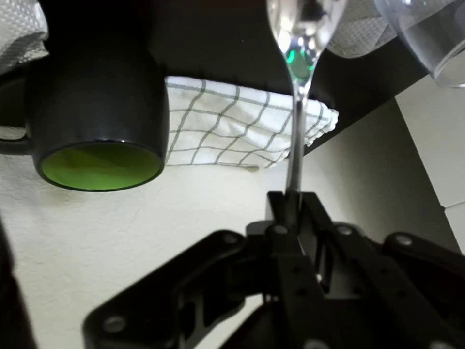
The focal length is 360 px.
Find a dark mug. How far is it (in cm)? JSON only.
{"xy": [95, 92], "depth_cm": 22.8}
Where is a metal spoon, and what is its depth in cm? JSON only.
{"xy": [303, 20], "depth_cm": 14.6}
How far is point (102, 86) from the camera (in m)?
0.23
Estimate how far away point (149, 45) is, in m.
0.30
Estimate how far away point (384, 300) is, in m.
0.09
